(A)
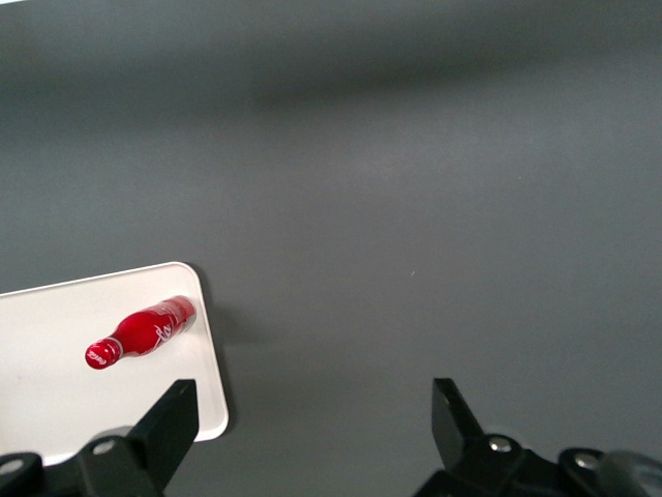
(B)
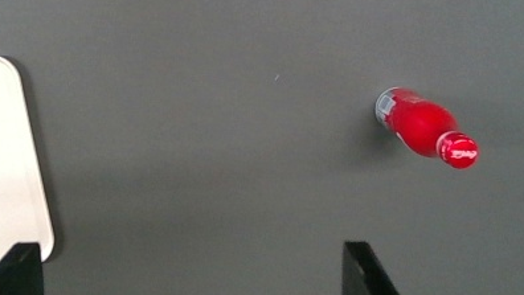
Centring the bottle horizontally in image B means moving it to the left.
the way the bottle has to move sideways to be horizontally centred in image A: right.
